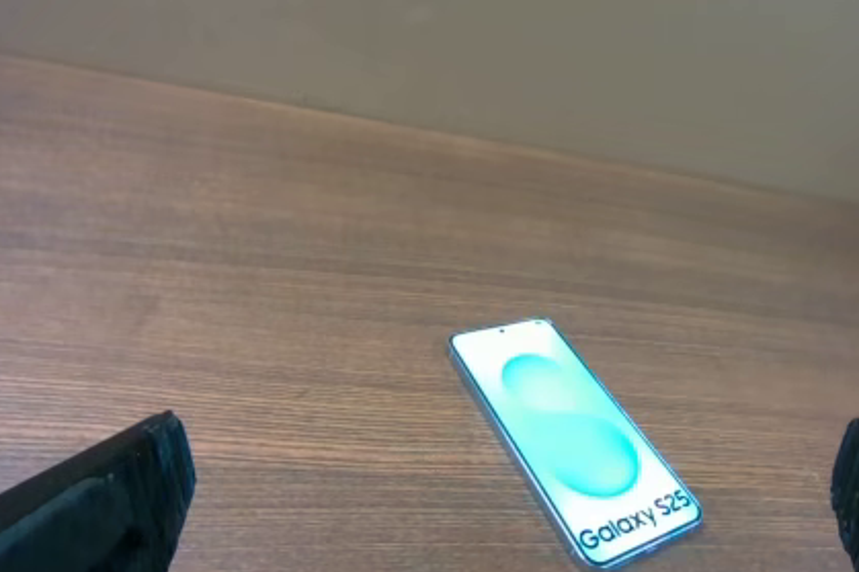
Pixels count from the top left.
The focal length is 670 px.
You're trying to reach the phone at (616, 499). Move left or right?
Answer:
right
What's the forward offset of the phone from the fingertips along the tool axis? No need to be exact. Spell it out.
Answer:
one hundred forty-six millimetres
